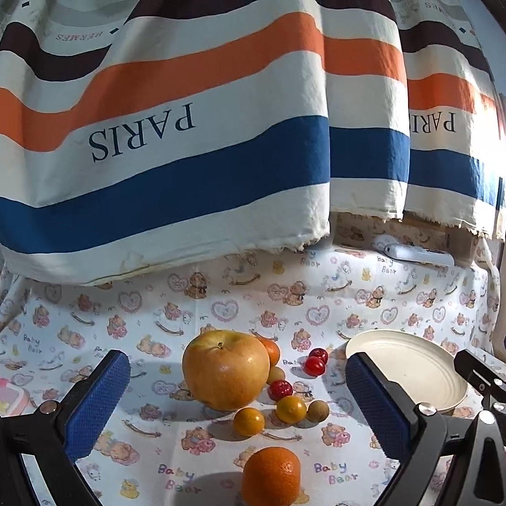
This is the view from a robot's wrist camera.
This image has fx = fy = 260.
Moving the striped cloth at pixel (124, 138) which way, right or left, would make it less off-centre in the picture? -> right
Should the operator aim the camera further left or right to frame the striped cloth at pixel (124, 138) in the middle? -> left
